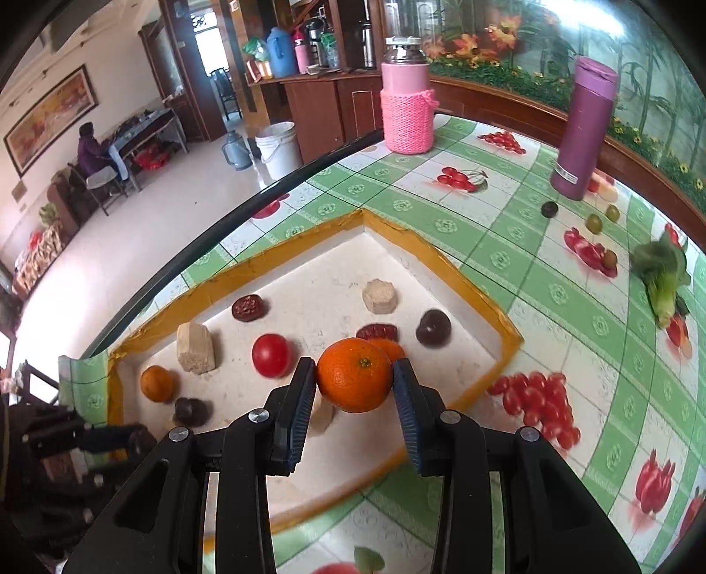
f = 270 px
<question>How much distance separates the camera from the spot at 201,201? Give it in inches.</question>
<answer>73.2 in</answer>
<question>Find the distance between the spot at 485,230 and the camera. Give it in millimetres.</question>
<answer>256 mm</answer>
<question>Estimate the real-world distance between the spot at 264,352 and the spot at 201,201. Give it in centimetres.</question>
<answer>217.9 cm</answer>
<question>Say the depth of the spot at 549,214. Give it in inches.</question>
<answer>10.2 in</answer>
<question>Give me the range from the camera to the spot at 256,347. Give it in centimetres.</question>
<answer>18.4 cm</answer>
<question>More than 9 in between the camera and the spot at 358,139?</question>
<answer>Yes</answer>
